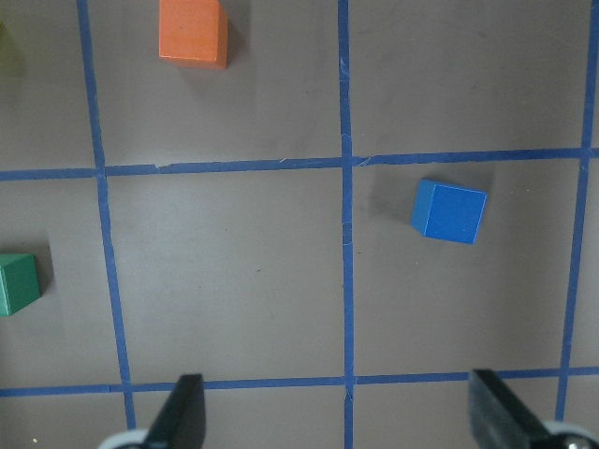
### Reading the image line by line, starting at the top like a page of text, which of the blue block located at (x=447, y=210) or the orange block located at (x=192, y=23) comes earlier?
the orange block

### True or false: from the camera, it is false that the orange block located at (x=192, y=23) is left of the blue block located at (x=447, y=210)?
false

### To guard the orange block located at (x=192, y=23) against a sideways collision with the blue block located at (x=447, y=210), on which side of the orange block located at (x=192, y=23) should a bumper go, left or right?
right

